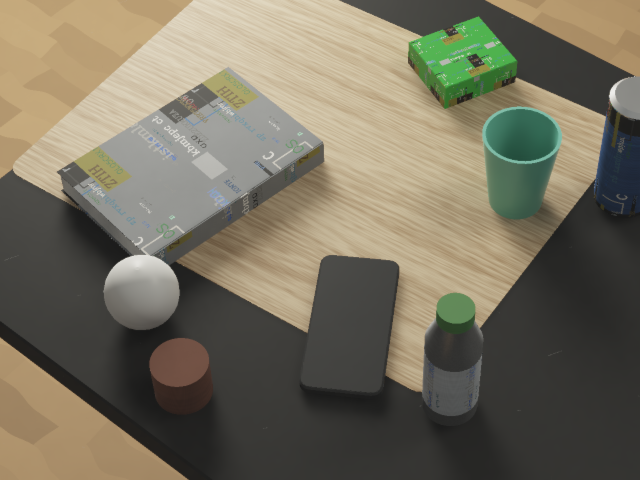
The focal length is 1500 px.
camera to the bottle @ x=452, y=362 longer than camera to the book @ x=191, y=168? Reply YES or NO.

NO.

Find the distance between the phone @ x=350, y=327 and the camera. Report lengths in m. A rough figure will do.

1.3 m.

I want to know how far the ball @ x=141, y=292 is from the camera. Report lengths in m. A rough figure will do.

1.3 m.

